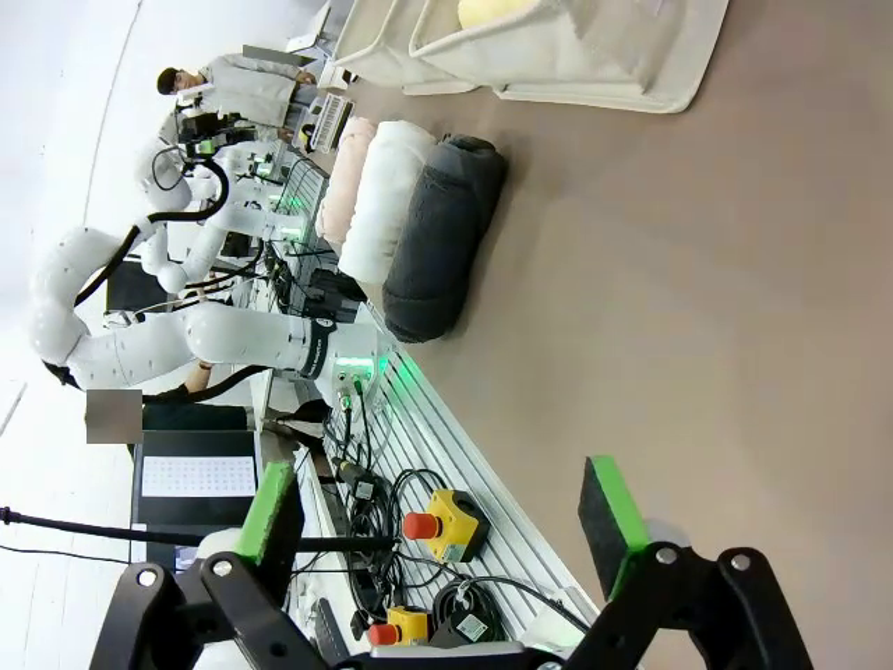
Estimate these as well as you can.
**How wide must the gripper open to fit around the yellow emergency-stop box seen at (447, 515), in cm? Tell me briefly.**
The estimated width of the yellow emergency-stop box seen at (447, 515) is 9.8 cm.

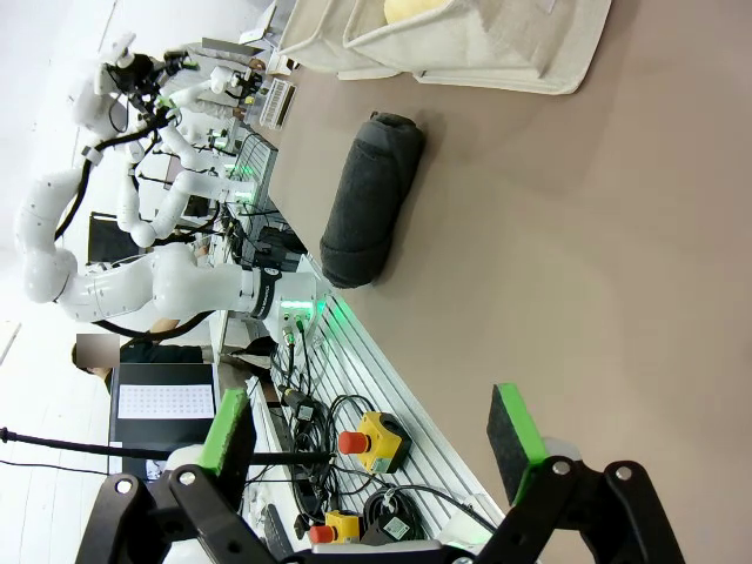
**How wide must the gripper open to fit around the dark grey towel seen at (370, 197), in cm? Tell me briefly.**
The estimated width of the dark grey towel seen at (370, 197) is 7.7 cm.

